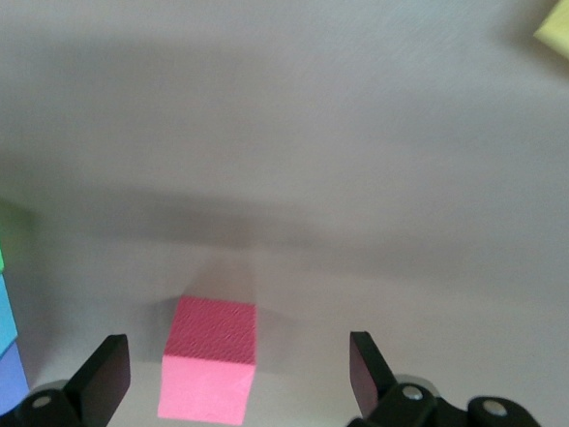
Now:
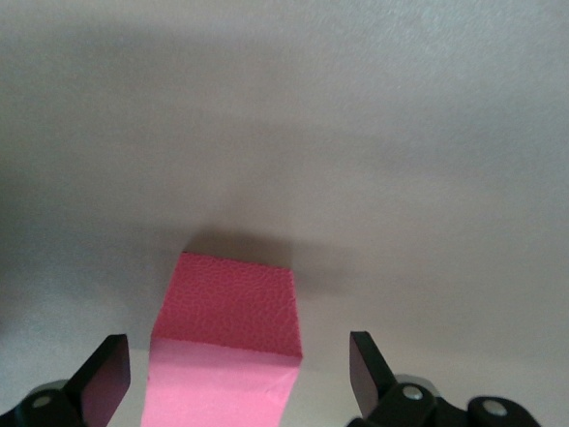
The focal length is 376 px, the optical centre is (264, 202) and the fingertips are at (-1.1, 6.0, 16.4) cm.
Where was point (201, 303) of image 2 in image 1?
[194, 331]
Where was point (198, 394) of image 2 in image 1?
[193, 390]
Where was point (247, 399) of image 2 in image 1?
[224, 392]
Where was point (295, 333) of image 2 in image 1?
[253, 350]
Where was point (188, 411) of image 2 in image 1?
[187, 401]
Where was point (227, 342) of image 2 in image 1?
[210, 357]
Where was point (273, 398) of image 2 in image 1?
[240, 391]
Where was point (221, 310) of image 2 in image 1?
[206, 336]
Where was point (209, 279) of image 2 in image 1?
[200, 314]
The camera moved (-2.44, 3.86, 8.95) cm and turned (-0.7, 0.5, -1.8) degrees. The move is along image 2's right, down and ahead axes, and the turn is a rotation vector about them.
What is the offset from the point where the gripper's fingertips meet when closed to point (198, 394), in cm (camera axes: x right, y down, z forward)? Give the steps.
In image 1: (193, 390)
Lens distortion: small
With the camera's turn undone = (193, 390) rotated by (0.7, -0.5, 1.8) degrees = (184, 382)
Parallax in x = 184 - 198 = -14 px
Pixels from centre = 184 - 264 = -80 px
Depth = (focal length · move right - pixels from centre · move ahead) / parallax = (376 · (-2.44) - (-80) · 8.95) / (-14) = (-917.44 - (-716)) / (-14) = -201.44 / (-14) = 14.4 cm
Right of the camera = (x - centre x) · depth / focal length = (198 - 264) · 14.4 / 376 = -2.5 cm
Down from the camera = (y - centre y) · depth / focal length = (394 - 202) · 14.4 / 376 = 7.4 cm
From the fingertips = (right, down, depth) - fingertips = (-2.5, 7.4, 14.4) - (-1.1, 6.0, 16.4) = (-1.4, 1.4, -2.0) cm
Is that point where the fingertips would close? maybe
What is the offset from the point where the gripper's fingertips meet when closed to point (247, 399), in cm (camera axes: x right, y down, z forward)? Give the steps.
In image 1: (224, 392)
Lens distortion: small
With the camera's turn undone = (224, 392) rotated by (0.7, -0.5, 1.8) degrees = (215, 385)
Parallax in x = 215 - 247 = -32 px
Pixels from centre = 215 - 264 = -49 px
Depth = (focal length · move right - pixels from centre · move ahead) / parallax = (376 · (-2.44) - (-49) · 8.95) / (-32) = (-917.44 - (-438.55)) / (-32) = -478.89 / (-32) = 15.0 cm
Right of the camera = (x - centre x) · depth / focal length = (247 - 264) · 15.0 / 376 = -0.7 cm
Down from the camera = (y - centre y) · depth / focal length = (399 - 202) · 15.0 / 376 = 7.9 cm
From the fingertips = (right, down, depth) - fingertips = (-0.7, 7.9, 15.0) - (-1.1, 6.0, 16.4) = (0.4, 1.9, -1.4) cm
Is that point where the fingertips would close? maybe
